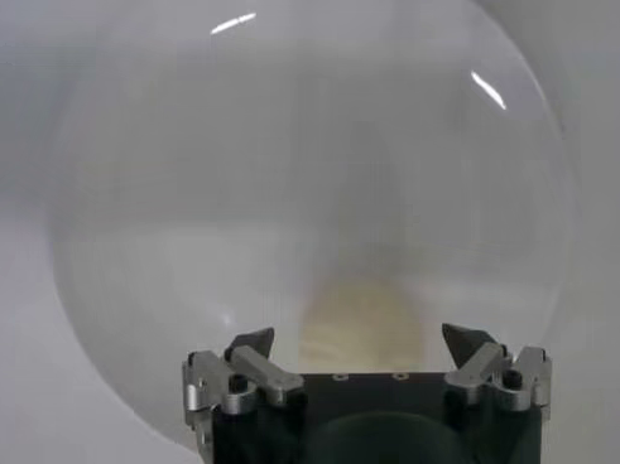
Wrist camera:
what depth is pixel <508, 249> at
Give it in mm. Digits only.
268
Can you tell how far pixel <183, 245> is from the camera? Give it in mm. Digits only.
258
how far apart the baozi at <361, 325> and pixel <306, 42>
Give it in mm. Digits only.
178
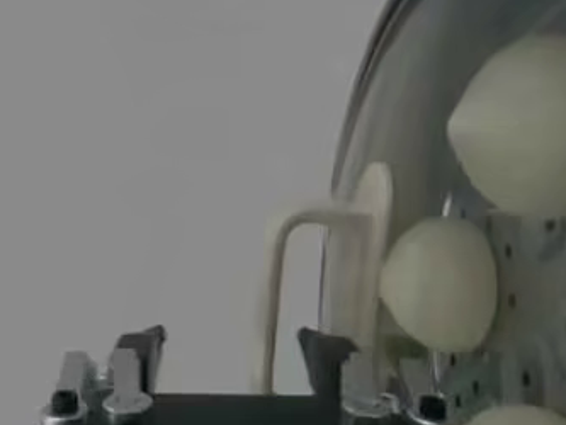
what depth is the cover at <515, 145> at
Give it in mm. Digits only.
231
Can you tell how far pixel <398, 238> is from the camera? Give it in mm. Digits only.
343
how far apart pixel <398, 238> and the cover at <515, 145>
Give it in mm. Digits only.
122
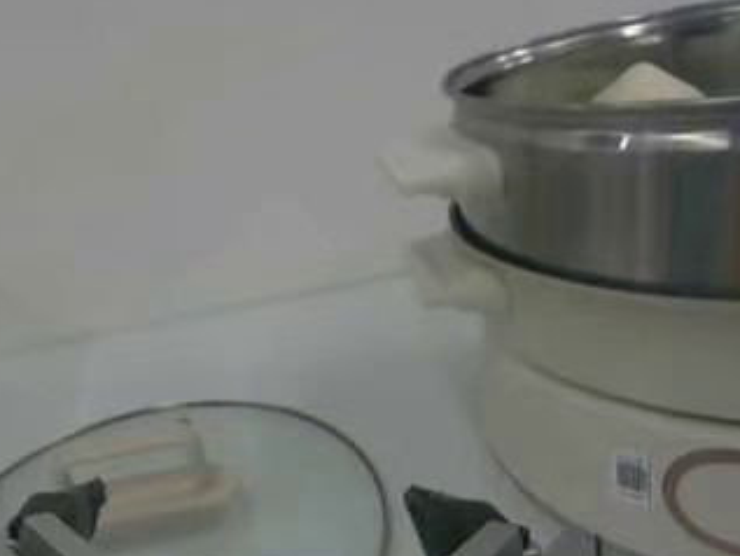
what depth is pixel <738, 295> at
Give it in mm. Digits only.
307
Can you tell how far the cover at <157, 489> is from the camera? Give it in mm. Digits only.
415
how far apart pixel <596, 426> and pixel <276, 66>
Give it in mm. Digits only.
418
